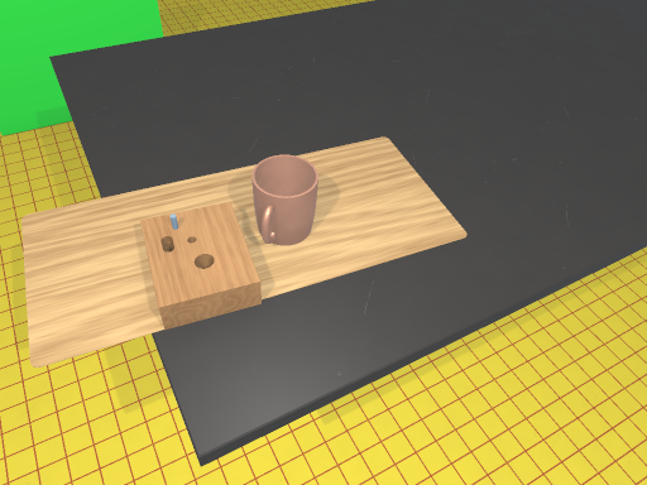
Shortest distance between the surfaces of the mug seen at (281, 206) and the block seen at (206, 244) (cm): 2.4
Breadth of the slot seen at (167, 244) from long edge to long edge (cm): 1.4
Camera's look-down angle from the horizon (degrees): 47
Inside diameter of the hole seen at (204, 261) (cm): 2.5
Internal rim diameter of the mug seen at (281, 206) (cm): 8.3
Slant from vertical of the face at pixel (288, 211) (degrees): 1
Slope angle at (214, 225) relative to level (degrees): 0
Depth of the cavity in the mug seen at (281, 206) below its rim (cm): 9.2
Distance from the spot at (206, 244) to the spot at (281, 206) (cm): 10.9
